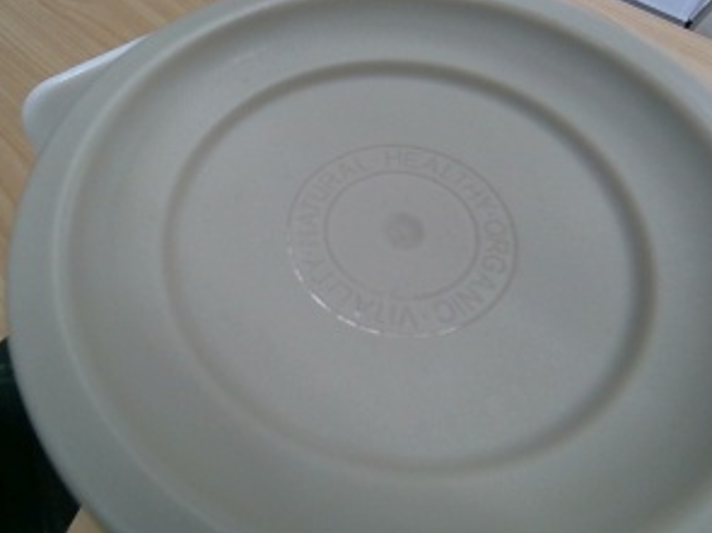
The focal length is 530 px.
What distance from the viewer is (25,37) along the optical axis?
0.283 meters

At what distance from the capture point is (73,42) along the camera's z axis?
0.933 feet

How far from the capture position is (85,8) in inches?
12.00

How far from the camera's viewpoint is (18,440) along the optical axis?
60 mm

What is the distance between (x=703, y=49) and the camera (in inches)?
13.18

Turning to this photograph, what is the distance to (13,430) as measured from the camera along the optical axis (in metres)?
0.059

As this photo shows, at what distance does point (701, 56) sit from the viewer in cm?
33.0

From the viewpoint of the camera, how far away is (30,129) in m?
0.127
